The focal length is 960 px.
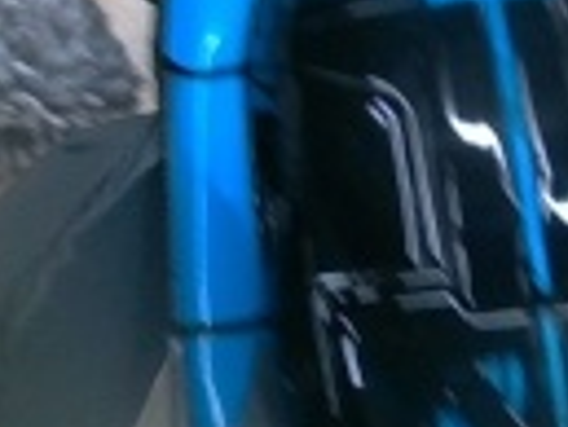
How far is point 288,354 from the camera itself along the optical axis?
0.081 metres

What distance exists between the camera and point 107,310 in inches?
3.11

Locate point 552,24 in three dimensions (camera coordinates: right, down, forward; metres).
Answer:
(0.023, -0.016, 0.079)

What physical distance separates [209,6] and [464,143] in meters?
0.033

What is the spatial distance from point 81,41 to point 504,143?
0.045 meters

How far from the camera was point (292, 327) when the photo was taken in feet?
0.266

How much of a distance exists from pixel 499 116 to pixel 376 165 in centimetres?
1.1

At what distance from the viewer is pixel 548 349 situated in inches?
2.85

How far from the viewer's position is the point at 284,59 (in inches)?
3.50

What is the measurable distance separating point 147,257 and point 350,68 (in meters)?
0.024

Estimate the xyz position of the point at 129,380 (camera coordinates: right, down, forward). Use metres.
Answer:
(-0.012, 0.013, 0.083)

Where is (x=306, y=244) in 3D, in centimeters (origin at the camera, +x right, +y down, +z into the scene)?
(0.2, 0.2, 8.1)

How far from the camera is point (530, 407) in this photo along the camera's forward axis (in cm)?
7.2

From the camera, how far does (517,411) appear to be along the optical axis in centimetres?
7.3

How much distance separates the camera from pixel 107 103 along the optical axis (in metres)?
0.101

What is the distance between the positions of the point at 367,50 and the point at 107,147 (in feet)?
0.081

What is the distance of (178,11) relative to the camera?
9.6 cm
